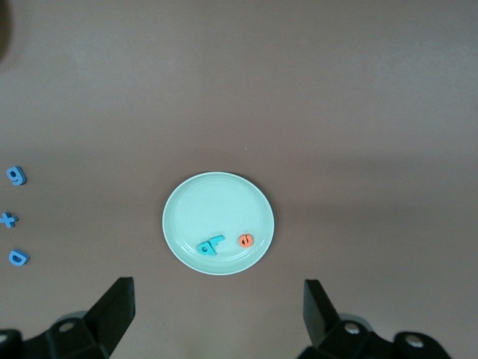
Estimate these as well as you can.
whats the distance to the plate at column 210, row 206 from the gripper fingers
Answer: 367 millimeters
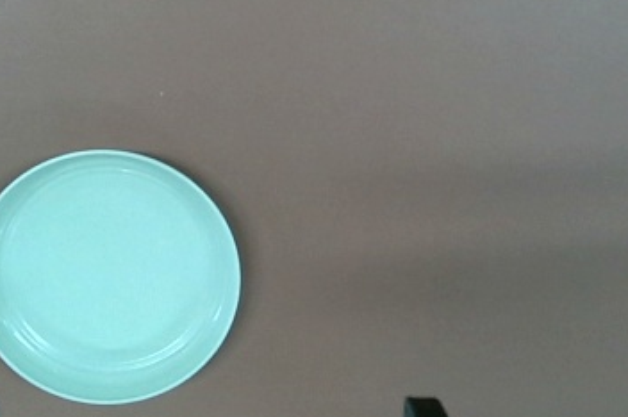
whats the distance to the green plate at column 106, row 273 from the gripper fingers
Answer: 384 millimeters
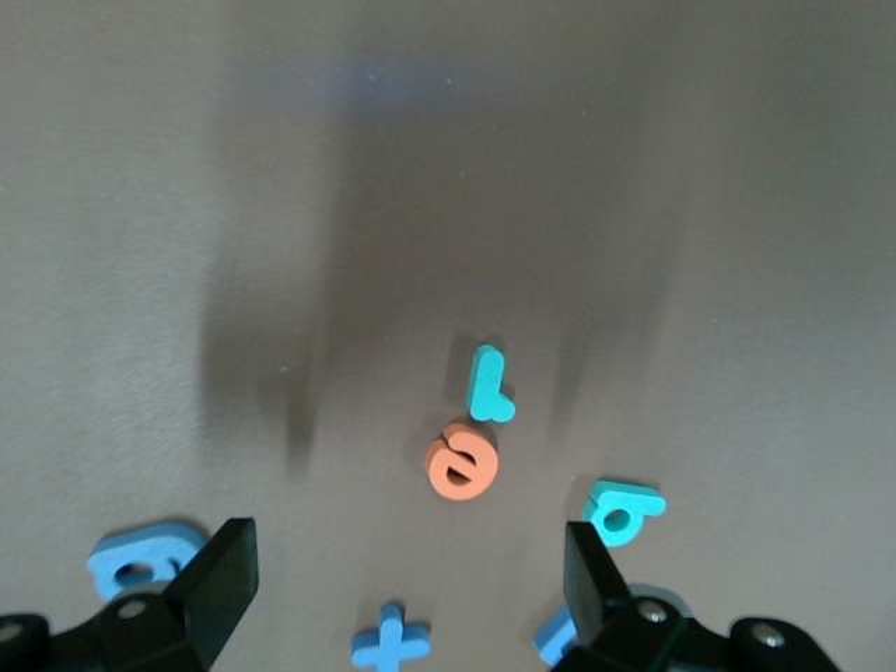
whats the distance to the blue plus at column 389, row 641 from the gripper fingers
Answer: 71 millimeters
